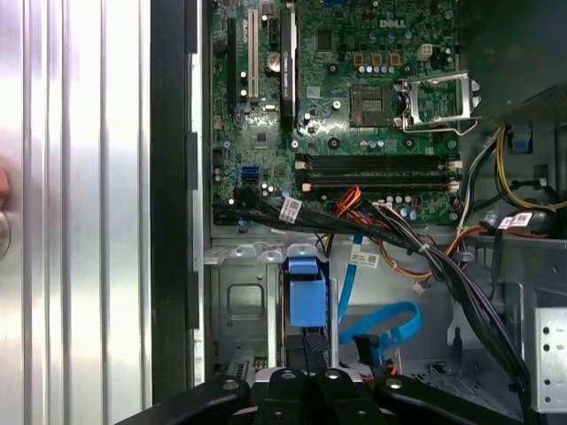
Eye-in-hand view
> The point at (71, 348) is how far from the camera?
358 mm.
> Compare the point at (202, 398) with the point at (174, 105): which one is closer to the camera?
The point at (202, 398).
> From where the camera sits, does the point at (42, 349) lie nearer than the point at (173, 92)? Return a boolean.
False
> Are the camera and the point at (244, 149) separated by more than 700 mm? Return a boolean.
False
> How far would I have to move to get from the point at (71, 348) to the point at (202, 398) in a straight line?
335 mm.
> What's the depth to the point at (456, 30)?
353 mm.
